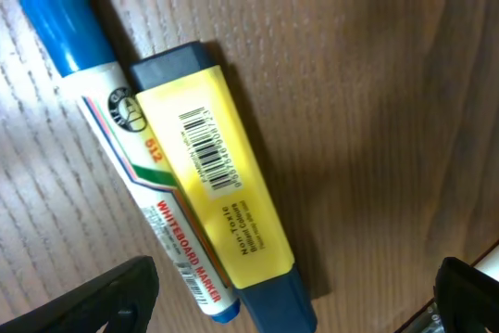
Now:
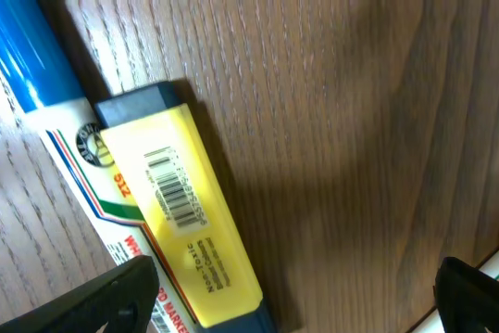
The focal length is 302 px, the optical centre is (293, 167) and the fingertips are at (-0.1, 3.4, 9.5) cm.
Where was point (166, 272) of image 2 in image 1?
[198, 238]
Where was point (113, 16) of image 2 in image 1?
out of view
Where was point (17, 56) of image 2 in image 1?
[50, 19]
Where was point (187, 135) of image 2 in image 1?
[220, 97]
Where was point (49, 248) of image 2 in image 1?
[89, 213]
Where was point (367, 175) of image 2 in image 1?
[398, 140]
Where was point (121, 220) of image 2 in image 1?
[154, 185]
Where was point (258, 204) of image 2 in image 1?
[289, 169]
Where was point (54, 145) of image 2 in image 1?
[89, 110]
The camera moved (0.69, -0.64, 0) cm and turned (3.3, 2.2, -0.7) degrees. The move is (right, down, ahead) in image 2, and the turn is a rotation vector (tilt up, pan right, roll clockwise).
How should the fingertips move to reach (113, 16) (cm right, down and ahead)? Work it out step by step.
Same point in image 1: out of view, so can't triangulate
Depth by eye ≈ 8.8 cm
Right of the camera = (x − centre x) × depth ÷ focal length = (113 − 293) × 8.8 ÷ 302 = -5.2 cm
Down from the camera = (y − centre y) × depth ÷ focal length = (16 − 167) × 8.8 ÷ 302 = -4.4 cm
From the fingertips = (right, down, depth) − fingertips = (-5.2, -4.4, 8.8) − (-0.1, 3.4, 9.5) = (-5.1, -7.8, -0.7) cm
Would the fingertips close on that exact spot? no
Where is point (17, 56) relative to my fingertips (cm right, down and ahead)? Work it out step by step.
Same point in image 1: (50, 19)
Lens distortion: small
Without the rotation = (50, 19) rotated by (-3.3, -2.2, 0.7) degrees = (39, 33)
Disparity in y = 33 − 56 = -23 px
Pixels from centre = 33 − 167 = -134 px
Depth = (focal length × move down − pixels from centre × move ahead) ÷ disparity = (302 × (-0.64) − (-134) × 0) ÷ (-23) = (-193.28 − 0) ÷ (-23) = -193.28 ÷ (-23) = 8.4 cm
Right of the camera = (x − centre x) × depth ÷ focal length = (17 − 293) × 8.4 ÷ 302 = -7.7 cm
Down from the camera = (y − centre y) × depth ÷ focal length = (56 − 167) × 8.4 ÷ 302 = -3.1 cm
From the fingertips = (right, down, depth) − fingertips = (-7.7, -3.1, 8.4) − (-0.1, 3.4, 9.5) = (-7.6, -6.5, -1.1) cm
Would the fingertips close on that exact spot? no
